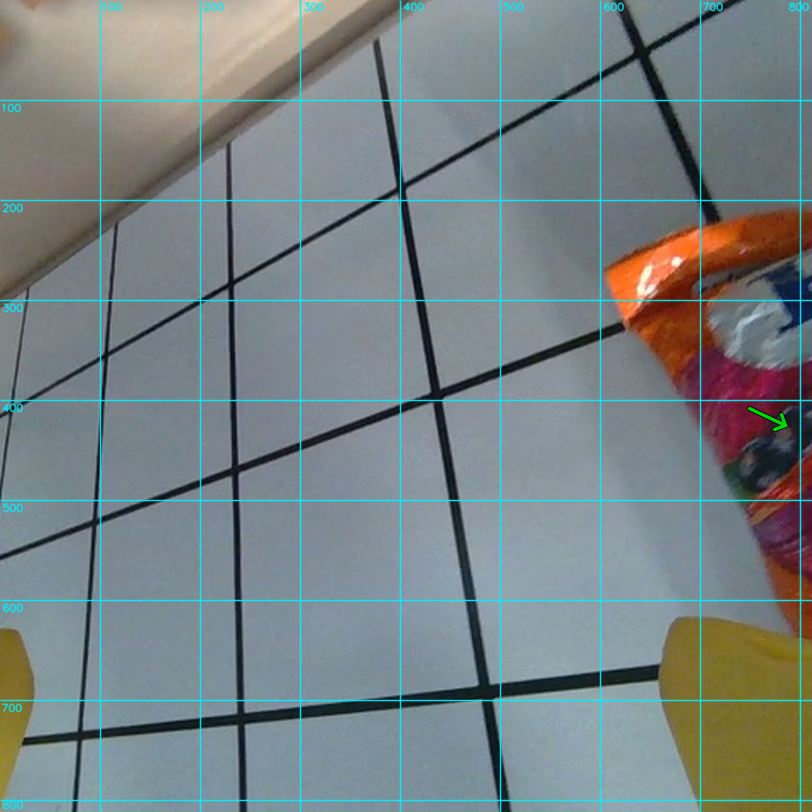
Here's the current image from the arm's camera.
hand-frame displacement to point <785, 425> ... right 103 mm / up 2 mm / forward 66 mm
